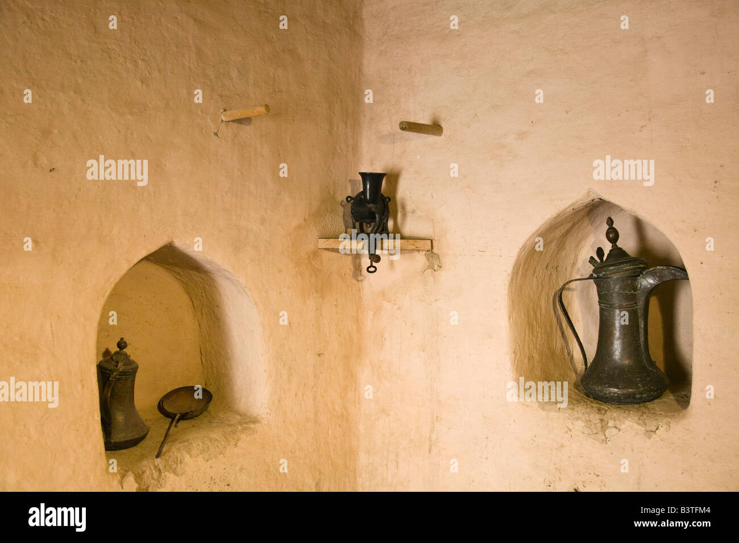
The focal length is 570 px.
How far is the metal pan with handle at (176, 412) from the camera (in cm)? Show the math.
Opposite edges: (155, 454), (212, 398)
Real size ≈ 34.1 cm
Size in pixels = √((212 - 155)² + (454 - 398)²) = 80 px
Depth = focal length · real size / size in pixels = 570 · 34.1 / 80 = 243.0 cm
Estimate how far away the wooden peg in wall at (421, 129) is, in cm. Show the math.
Opposite edges: (398, 125), (443, 131)
Real size ≈ 18.5 cm
Size in pixels = √((443 - 398)² + (131 - 125)²) = 45 px
Depth = focal length · real size / size in pixels = 570 · 18.5 / 45 = 234.3 cm
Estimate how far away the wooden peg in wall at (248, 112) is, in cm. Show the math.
Opposite edges: (220, 117), (270, 109)
Real size ≈ 18.6 cm
Size in pixels = √((270 - 220)² + (117 - 109)²) = 51 px
Depth = focal length · real size / size in pixels = 570 · 18.6 / 51 = 207.9 cm
